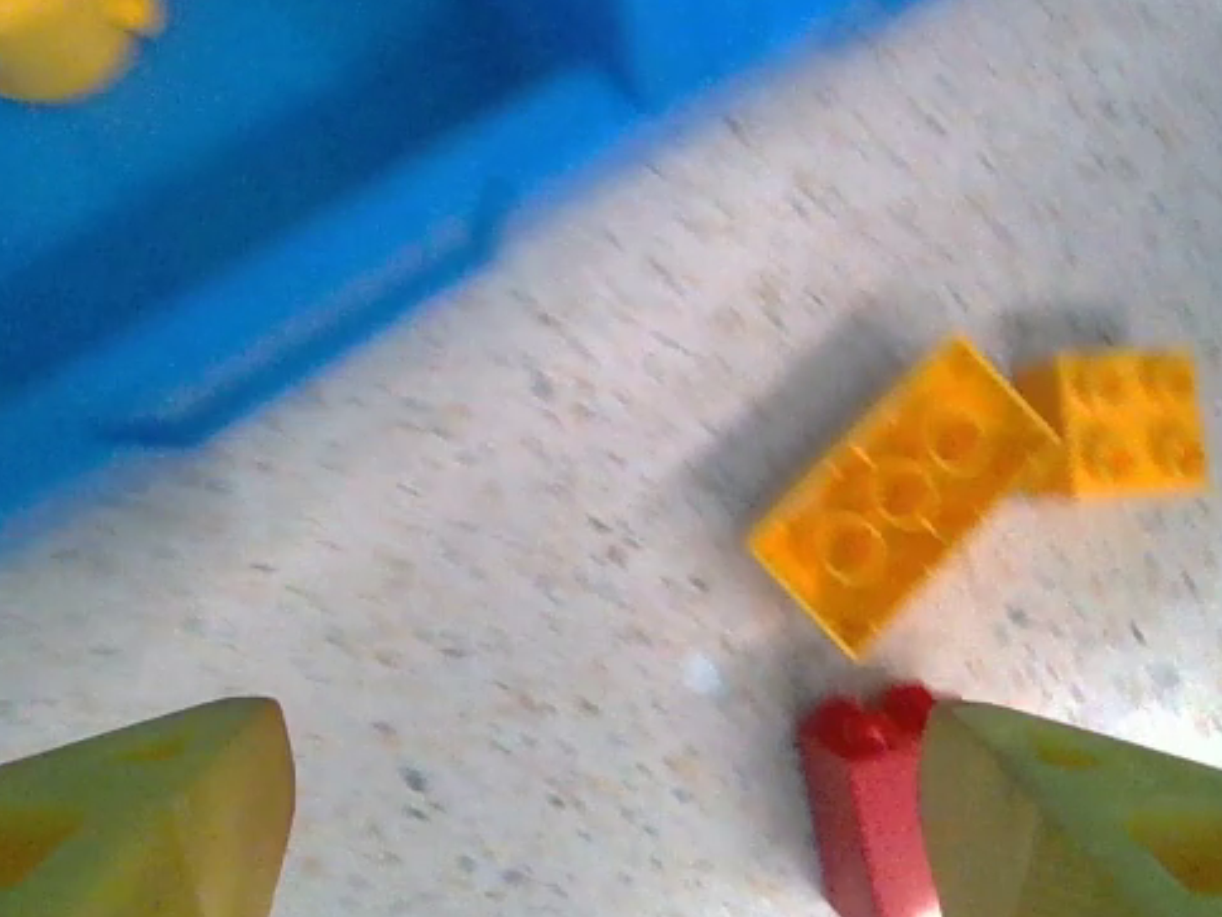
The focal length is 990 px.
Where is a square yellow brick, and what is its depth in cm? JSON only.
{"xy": [1124, 420], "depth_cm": 20.7}
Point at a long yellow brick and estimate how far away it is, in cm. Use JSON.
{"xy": [905, 491], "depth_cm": 20.1}
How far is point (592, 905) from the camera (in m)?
0.20
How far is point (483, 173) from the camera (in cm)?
15.9
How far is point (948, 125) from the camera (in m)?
0.23
